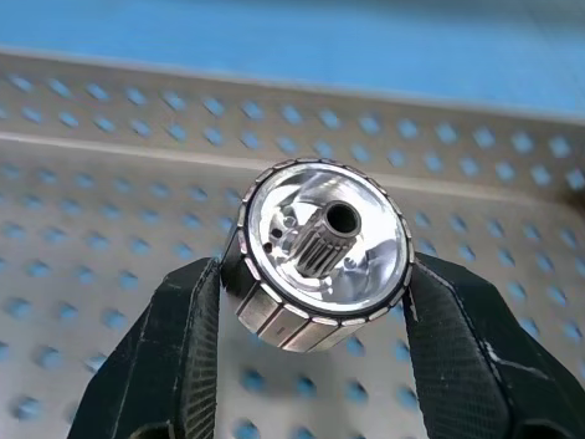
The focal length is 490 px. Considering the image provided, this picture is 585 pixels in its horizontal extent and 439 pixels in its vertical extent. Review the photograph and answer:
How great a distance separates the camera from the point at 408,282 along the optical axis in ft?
0.318

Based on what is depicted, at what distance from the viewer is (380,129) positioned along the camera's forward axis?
191 millimetres

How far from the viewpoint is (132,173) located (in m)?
0.188

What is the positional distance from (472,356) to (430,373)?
19mm

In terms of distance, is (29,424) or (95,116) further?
(95,116)

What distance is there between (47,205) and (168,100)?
2.36 inches

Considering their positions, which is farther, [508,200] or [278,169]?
[508,200]

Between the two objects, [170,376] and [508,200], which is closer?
[170,376]

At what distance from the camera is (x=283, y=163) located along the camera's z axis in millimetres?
104

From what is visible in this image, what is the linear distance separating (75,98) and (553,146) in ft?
0.613

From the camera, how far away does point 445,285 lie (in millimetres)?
83

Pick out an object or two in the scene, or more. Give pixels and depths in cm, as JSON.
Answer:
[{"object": "roller", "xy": [318, 253], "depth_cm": 9.3}]

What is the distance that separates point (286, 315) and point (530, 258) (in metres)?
0.129

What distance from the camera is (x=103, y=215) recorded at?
0.172 metres

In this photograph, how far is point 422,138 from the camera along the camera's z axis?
0.194m

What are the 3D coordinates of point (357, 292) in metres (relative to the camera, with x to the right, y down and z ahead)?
(0.013, 0.014, 0.096)

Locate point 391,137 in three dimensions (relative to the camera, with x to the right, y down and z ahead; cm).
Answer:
(3.9, -3.2, 19.3)

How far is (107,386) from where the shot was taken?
0.210ft
